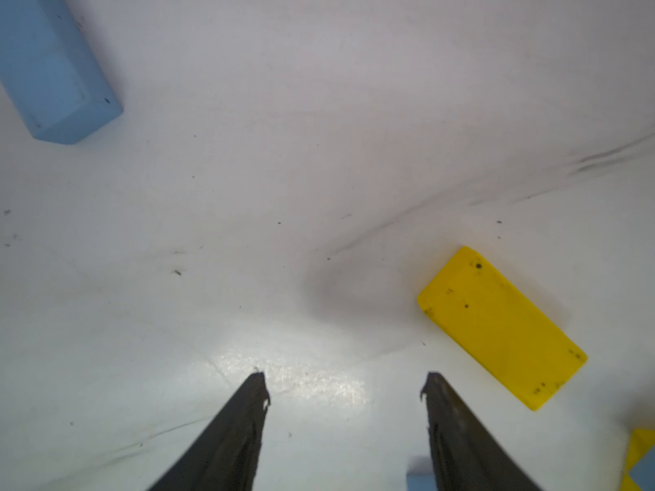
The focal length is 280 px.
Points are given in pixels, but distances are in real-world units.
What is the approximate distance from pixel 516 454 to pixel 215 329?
15.1cm

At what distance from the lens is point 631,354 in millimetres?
115

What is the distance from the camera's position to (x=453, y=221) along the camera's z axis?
114 millimetres

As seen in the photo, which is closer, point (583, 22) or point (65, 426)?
point (583, 22)

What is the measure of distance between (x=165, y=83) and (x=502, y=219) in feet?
0.49

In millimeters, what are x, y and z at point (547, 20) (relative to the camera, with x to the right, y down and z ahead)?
(86, -82, 100)

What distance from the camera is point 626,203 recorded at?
106 millimetres

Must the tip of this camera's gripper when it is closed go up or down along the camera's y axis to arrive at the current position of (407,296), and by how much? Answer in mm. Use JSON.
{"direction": "up", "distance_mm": 27}

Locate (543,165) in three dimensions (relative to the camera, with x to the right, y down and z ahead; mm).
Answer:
(89, -31, 107)

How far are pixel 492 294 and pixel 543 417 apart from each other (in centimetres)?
7.1

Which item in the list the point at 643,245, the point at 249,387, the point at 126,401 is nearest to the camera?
the point at 249,387

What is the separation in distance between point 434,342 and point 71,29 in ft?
0.62

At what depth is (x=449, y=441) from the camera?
76 mm

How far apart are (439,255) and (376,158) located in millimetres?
48

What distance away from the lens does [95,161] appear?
0.12 metres

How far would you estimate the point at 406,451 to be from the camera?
0.434ft

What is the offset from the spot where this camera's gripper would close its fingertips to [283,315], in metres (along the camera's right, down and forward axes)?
(-0.026, -0.018, 0.030)

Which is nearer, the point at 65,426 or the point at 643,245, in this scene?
the point at 643,245

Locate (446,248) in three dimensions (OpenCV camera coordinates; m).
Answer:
(0.052, 0.001, 0.116)

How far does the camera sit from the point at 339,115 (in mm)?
111

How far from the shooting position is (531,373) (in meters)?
0.11

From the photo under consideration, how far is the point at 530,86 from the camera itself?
0.339 ft

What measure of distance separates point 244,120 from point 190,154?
0.087 feet

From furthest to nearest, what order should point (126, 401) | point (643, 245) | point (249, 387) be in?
point (126, 401), point (643, 245), point (249, 387)

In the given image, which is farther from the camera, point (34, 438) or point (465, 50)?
point (34, 438)

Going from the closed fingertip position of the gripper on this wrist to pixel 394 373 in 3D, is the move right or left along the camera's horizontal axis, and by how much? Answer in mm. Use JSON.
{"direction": "right", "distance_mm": 25}

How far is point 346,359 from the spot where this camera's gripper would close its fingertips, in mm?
31
